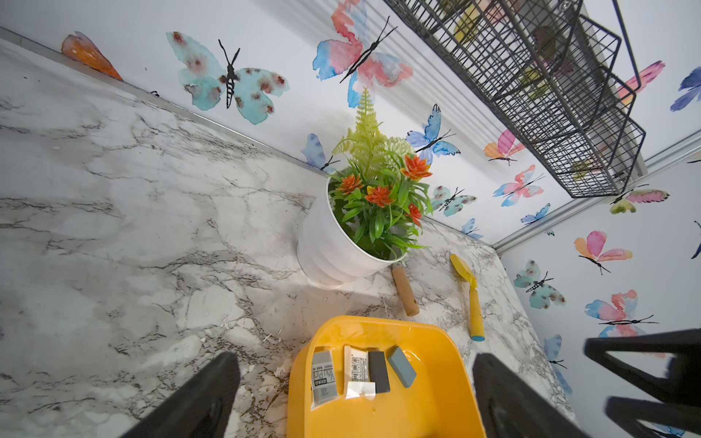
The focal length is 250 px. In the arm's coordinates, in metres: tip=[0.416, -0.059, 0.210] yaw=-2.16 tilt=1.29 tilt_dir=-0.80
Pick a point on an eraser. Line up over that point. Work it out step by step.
Eraser: at (405, 371)
Going straight down, the gripper lands at: (220, 422)
Gap right in the picture ≈ 0.218 m
Gap up in the picture ≈ 0.064 m
Picture right, in the arm's axes = (cos(yaw), sin(yaw)) = (cos(-2.16), sin(-2.16)) = (-0.556, -0.831)
Picture up, in the arm's axes = (-sin(yaw), cos(yaw)) = (0.831, -0.556)
Move = gap right × picture right + gap up × picture up = 0.218 × (-0.556, -0.831) + 0.064 × (0.831, -0.556) = (-0.068, -0.217) m
New position = tip + move = (0.416, -0.059) + (-0.068, -0.217) = (0.348, -0.276) m
Distance to move = √((-0.068)² + (-0.217)²) = 0.227 m
Lined up before moving (within 0.02 m)? 0.227 ≥ 0.02, so no
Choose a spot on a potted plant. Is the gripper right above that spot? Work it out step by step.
Potted plant: at (361, 227)
Going straight down, the gripper lands at: (220, 422)
Gap right in the picture ≈ 0.065 m
Gap up in the picture ≈ 0.155 m
Picture right, in the arm's axes = (cos(yaw), sin(yaw)) = (cos(-2.16), sin(-2.16)) = (-0.556, -0.831)
Picture up, in the arm's axes = (-sin(yaw), cos(yaw)) = (0.831, -0.556)
Move = gap right × picture right + gap up × picture up = 0.065 × (-0.556, -0.831) + 0.155 × (0.831, -0.556) = (0.093, -0.140) m
New position = tip + move = (0.416, -0.059) + (0.093, -0.140) = (0.509, -0.199) m
Distance to move = √(0.093² + (-0.140)²) = 0.168 m
Lined up (within 0.02 m)? 0.168 ≥ 0.02, so no
